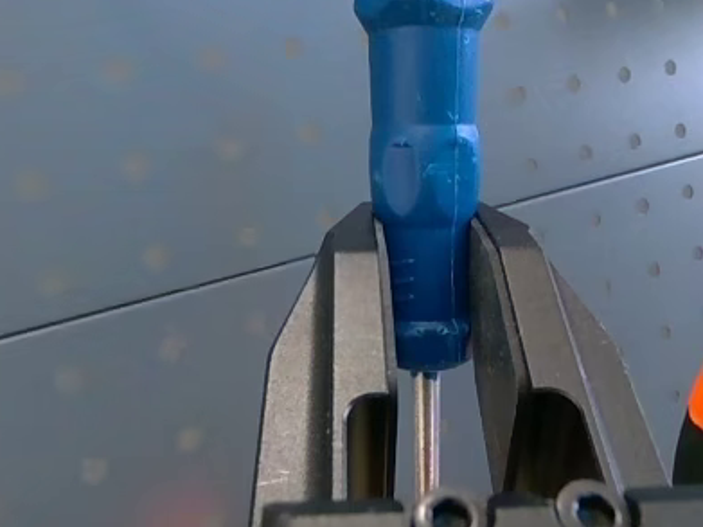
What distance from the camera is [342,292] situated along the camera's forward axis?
101mm

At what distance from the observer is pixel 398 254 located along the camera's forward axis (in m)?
0.120

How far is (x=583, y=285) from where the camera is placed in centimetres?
26.0

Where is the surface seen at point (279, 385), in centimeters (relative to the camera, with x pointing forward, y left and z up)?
(8.8, 0.8, -1.5)

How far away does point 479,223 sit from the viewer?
118 mm

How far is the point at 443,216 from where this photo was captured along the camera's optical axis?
0.386ft

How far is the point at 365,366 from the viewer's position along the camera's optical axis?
0.289ft

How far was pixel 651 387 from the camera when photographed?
27.5 centimetres

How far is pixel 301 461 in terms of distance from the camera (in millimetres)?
78

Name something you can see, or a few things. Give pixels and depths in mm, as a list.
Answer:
- slim blue-handled screwdriver (425, 42): 115 mm

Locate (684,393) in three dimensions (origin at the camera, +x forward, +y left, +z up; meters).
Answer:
(0.282, -0.134, -0.052)

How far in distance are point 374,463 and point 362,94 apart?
0.159 metres
